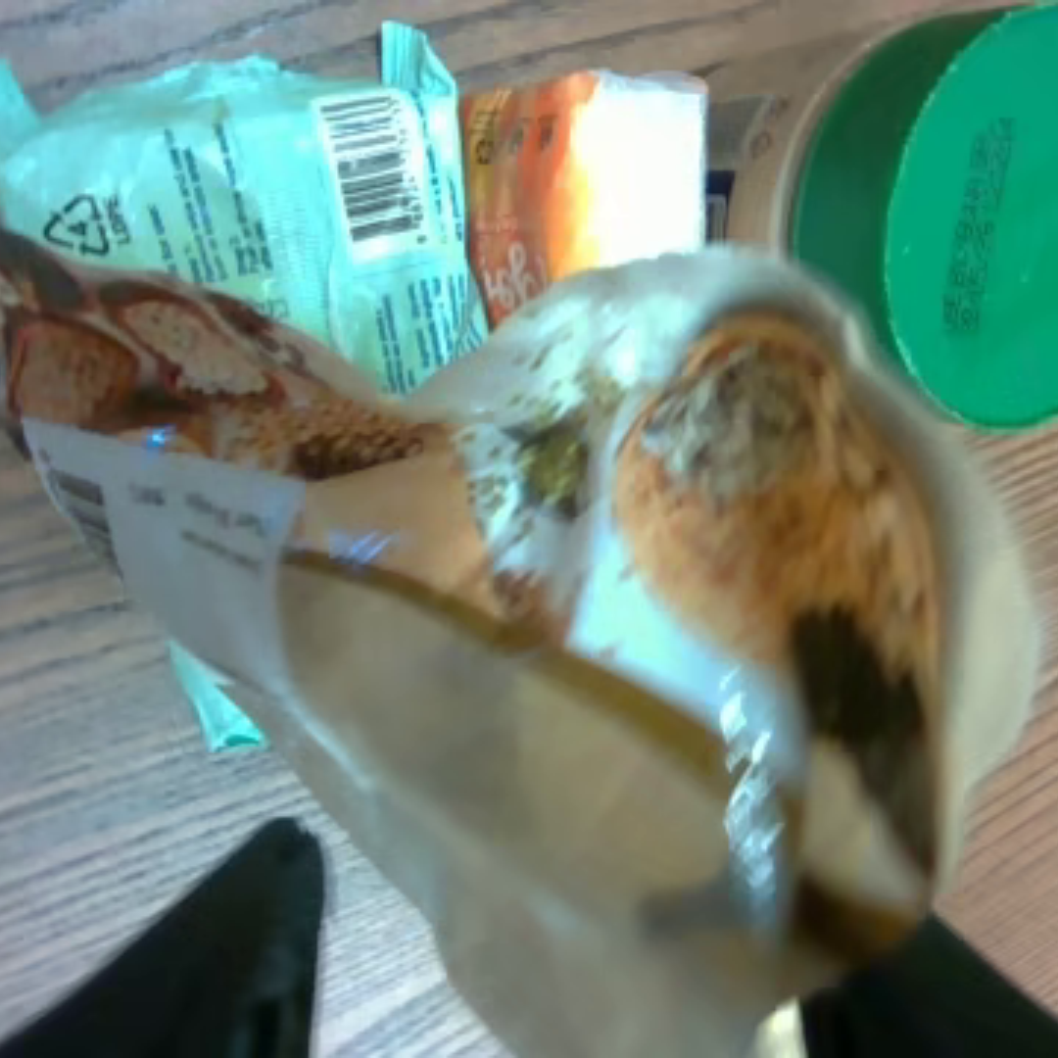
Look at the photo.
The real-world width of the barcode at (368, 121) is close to 1.4 centimetres.
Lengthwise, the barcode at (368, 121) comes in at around 2.4 centimetres.
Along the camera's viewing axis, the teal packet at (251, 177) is 14.7 centimetres out.
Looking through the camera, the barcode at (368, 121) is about 15.4 centimetres away.
